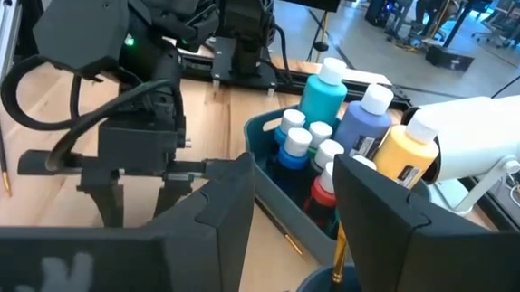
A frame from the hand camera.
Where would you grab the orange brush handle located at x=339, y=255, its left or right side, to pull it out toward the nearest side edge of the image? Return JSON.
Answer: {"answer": "right"}
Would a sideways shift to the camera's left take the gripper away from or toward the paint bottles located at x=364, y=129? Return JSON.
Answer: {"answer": "away from"}
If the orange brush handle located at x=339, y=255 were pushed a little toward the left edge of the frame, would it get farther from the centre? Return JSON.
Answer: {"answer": "no"}
